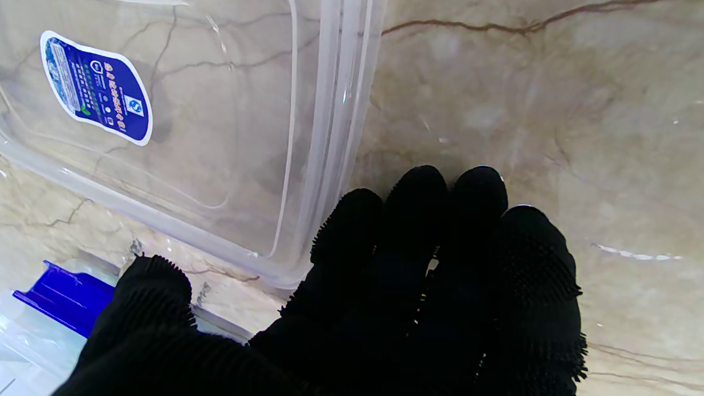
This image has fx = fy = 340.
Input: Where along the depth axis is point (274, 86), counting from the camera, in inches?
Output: I'd say 4.5 inches.
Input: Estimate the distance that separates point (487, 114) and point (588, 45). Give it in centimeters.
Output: They're about 2.6 centimeters apart.
